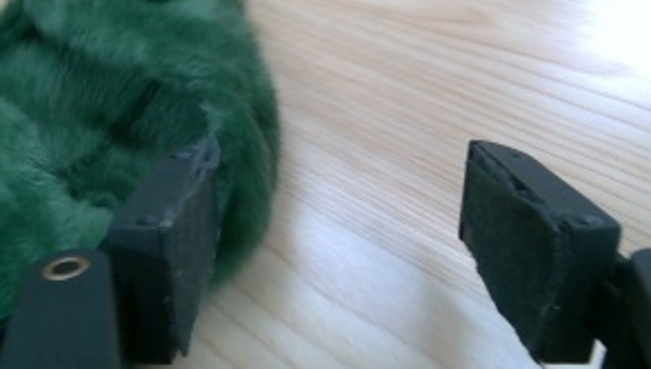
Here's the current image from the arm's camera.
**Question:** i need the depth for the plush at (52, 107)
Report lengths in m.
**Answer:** Somewhere near 0.12 meters.

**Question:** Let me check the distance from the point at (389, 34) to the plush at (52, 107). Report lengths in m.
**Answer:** Roughly 0.11 meters.

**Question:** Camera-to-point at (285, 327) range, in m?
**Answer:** About 0.13 meters from the camera.

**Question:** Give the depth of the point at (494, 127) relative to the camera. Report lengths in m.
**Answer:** 0.15 meters from the camera.

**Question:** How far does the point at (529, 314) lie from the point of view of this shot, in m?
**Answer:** 0.08 meters.

